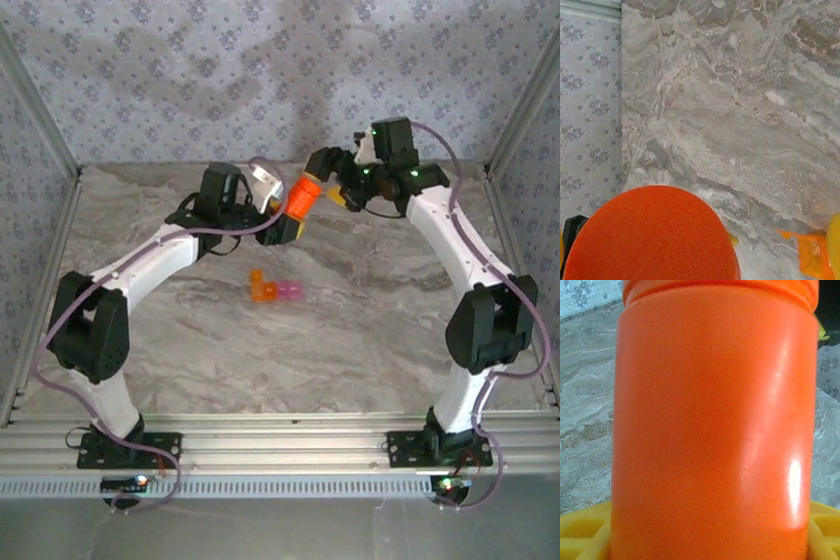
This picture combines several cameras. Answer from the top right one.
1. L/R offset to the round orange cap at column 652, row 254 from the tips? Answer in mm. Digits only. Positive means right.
-12
